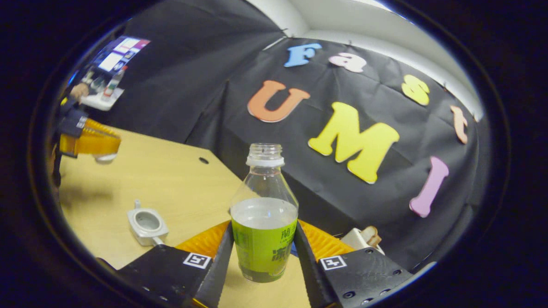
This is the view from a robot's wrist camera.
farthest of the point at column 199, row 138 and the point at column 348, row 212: the point at column 199, row 138
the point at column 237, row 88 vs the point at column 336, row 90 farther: the point at column 237, row 88
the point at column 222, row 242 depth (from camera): 8.8 centimeters
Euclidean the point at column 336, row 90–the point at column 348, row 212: 70.9 centimeters
